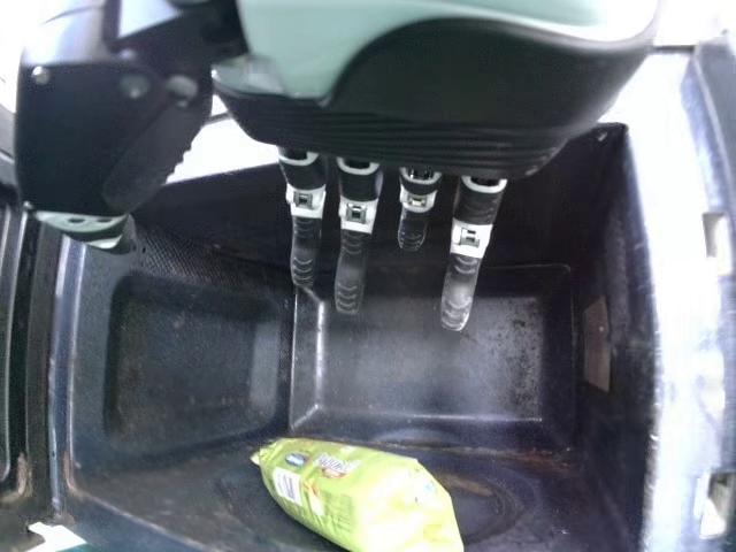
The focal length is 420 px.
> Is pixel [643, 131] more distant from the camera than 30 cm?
No.
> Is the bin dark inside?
Yes, it's dark inside.
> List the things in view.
Robot hand, dark bin, green packet
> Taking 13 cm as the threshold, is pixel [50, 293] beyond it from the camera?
Yes.
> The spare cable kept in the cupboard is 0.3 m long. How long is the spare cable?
The spare cable is 0.3 m long.
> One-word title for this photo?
Reaching
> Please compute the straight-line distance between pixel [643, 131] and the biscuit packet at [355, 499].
Roughly 19 cm.
